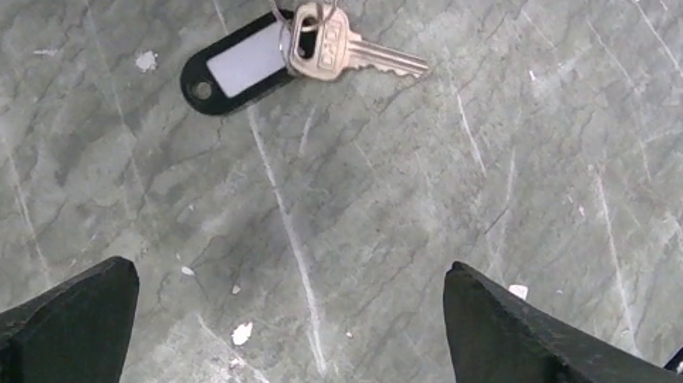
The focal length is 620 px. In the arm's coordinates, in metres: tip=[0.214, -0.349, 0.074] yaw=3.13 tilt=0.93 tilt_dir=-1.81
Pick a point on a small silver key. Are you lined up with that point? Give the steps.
Small silver key: at (345, 53)
Going straight down, the gripper lands at: (242, 251)
Offset right in the picture ≈ 0.033 m
Offset up in the picture ≈ 0.068 m
Picture right, in the arm's axes = (cos(yaw), sin(yaw)) = (cos(3.13), sin(3.13)) = (-1.000, 0.012)
Picture up, in the arm's axes = (-sin(yaw), cos(yaw)) = (-0.012, -1.000)
Move = offset right × picture right + offset up × picture up = 0.033 × (-1.000, 0.012) + 0.068 × (-0.012, -1.000) = (-0.034, -0.068) m
Goal = tip + move = (0.214, -0.349) + (-0.034, -0.068) = (0.180, -0.417) m
Distance to move = √((-0.034)² + (-0.068)²) = 0.076 m
Lined up (within 0.02 m)? 0.076 ≥ 0.02, so no
